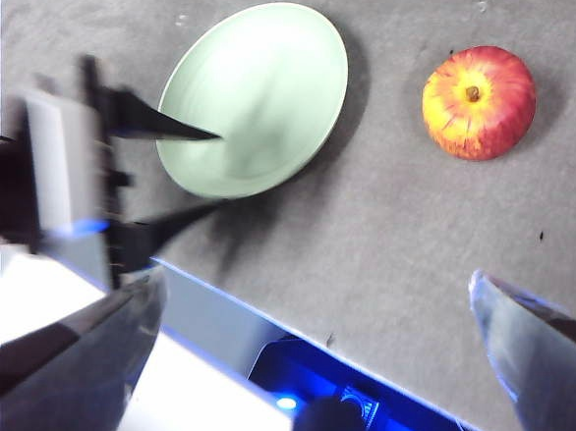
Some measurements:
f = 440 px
**I'm the arm. In my wrist camera, how far is the apple above or below where I'm pointing?**
I'd say 28 mm up.

**From this vantage point, how far off is the plate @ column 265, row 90?**
It's 431 mm away.

**How far away along the pointing direction is the apple from the gripper fingertips?**
About 164 mm along the axis.

**What is the lateral distance, with direction, from the gripper tips to the apple?**
I'd say 99 mm to the right.

**In the picture from the camera on the wrist, what's the up/down difference between the plate and the gripper's direction line?**
About 14 mm up.

**Does the end effector have to travel left to line up with the plate?**
yes

